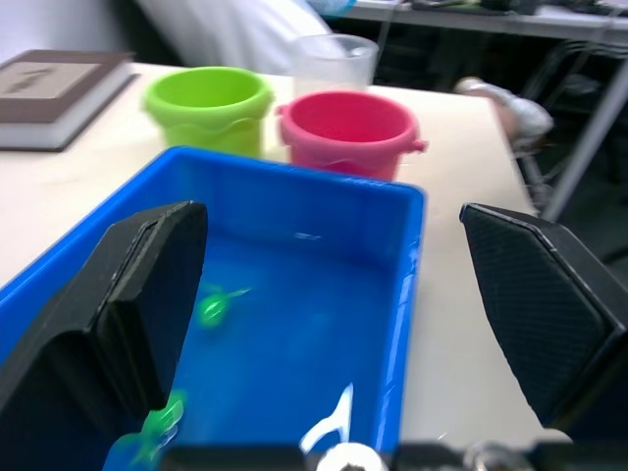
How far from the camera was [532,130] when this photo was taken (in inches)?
36.82

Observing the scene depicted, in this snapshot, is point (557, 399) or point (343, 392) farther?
point (343, 392)

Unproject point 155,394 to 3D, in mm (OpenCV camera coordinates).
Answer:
(-27, 28, 67)

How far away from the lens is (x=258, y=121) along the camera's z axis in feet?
1.094

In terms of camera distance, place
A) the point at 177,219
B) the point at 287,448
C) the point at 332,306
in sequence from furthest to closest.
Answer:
the point at 332,306
the point at 177,219
the point at 287,448

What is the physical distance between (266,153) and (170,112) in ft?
0.458

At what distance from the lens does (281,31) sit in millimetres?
701

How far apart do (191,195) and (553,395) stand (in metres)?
0.272

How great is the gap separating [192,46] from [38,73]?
14.73 inches

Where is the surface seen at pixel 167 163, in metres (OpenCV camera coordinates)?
(-0.100, -0.049, 0.269)

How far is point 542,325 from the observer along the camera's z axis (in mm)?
67

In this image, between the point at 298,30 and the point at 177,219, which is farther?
the point at 298,30

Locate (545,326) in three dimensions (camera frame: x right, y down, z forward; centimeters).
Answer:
(4.1, 1.6, 6.7)

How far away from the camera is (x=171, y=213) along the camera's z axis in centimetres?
7.6

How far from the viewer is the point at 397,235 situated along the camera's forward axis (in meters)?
0.264

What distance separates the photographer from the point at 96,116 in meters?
0.500

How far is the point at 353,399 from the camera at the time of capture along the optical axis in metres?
0.206

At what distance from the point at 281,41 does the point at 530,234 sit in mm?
735

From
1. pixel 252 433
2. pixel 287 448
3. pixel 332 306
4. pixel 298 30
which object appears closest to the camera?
pixel 287 448

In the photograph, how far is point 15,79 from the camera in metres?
0.492

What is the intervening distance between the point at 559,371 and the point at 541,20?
4.045 ft

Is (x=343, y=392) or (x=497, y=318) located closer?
(x=497, y=318)
